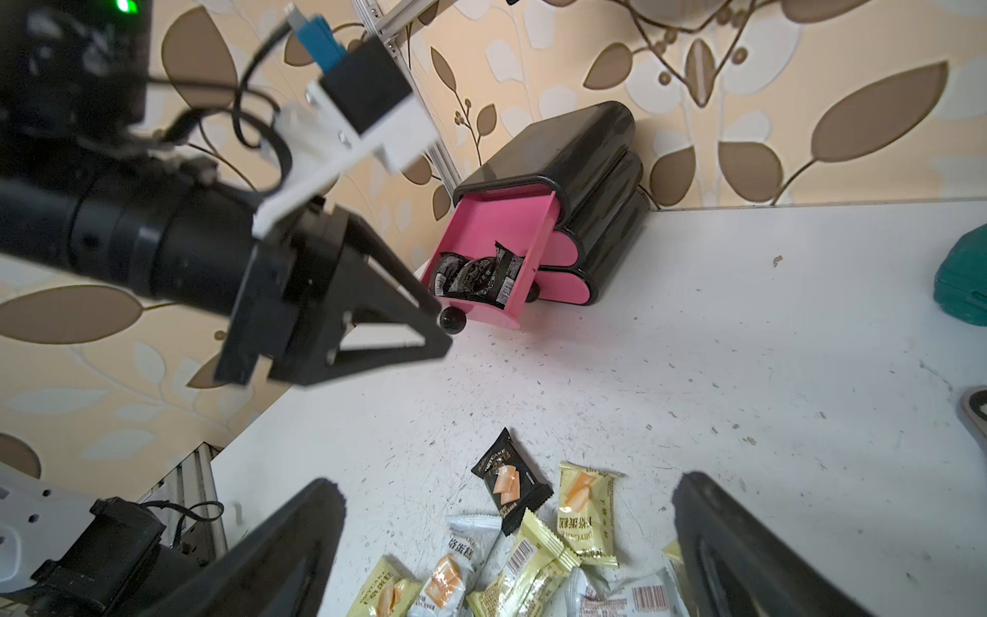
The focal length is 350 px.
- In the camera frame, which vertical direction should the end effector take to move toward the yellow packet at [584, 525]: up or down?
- down
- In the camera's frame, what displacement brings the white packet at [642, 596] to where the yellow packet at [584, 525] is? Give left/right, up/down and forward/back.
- left: 2.9 centimeters, up: 2.0 centimeters, forward: 4.0 centimeters
